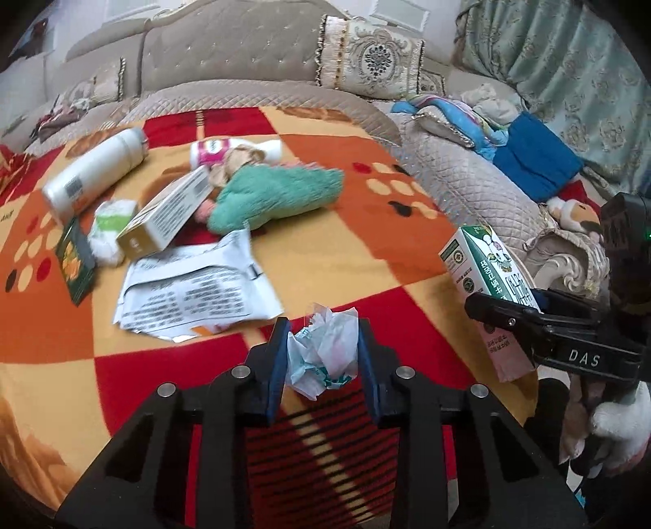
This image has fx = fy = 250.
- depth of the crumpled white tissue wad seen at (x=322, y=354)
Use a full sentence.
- The crumpled white tissue wad seen at (x=322, y=354) lies at roughly 108 mm from the camera.
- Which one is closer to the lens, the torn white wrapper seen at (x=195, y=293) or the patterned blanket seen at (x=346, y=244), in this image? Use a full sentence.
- Depth-wise, of the torn white wrapper seen at (x=195, y=293) and the patterned blanket seen at (x=346, y=244), the nearer is the torn white wrapper.
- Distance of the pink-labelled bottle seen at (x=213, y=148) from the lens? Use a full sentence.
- In this image, the depth of the pink-labelled bottle seen at (x=213, y=148) is roughly 237 mm.
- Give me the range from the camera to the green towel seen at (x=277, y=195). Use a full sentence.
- The estimated depth of the green towel seen at (x=277, y=195) from the camera is 201 mm.
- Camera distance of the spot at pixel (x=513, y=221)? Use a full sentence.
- From the lens, the spot at pixel (x=513, y=221) is about 646 mm away.
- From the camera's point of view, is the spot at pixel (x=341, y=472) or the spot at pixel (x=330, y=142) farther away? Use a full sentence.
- Of the two, the spot at pixel (x=330, y=142) and the spot at pixel (x=341, y=472), the farther is the spot at pixel (x=330, y=142).
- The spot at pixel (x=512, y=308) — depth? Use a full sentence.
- The camera's distance to the spot at pixel (x=512, y=308) comes out to 119 mm.
